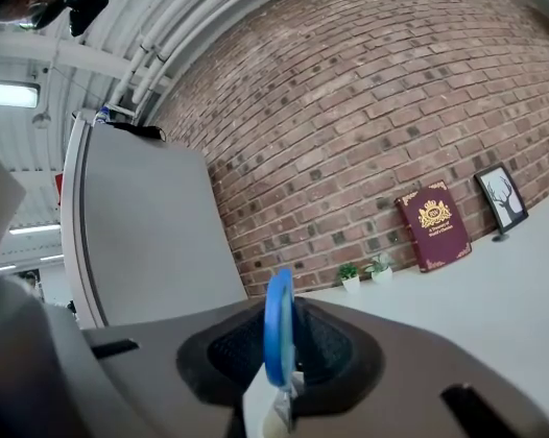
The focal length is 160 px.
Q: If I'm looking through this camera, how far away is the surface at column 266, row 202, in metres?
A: ~0.651 metres
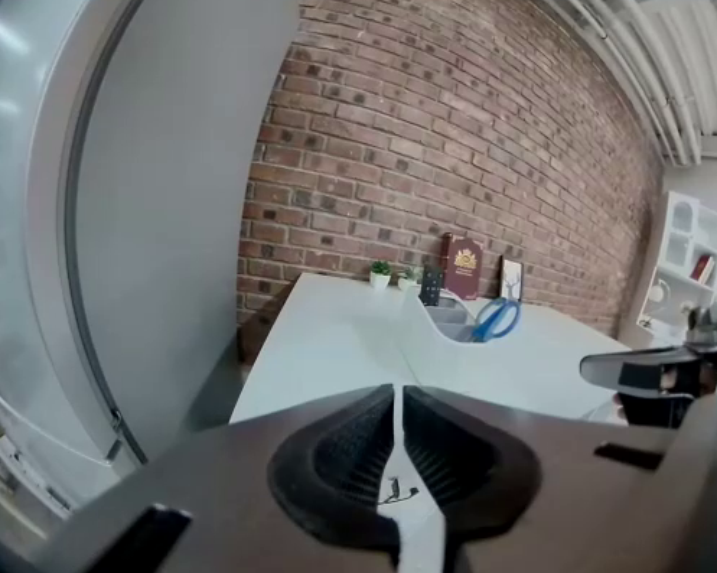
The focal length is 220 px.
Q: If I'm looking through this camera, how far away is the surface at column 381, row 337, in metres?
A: ~0.408 metres
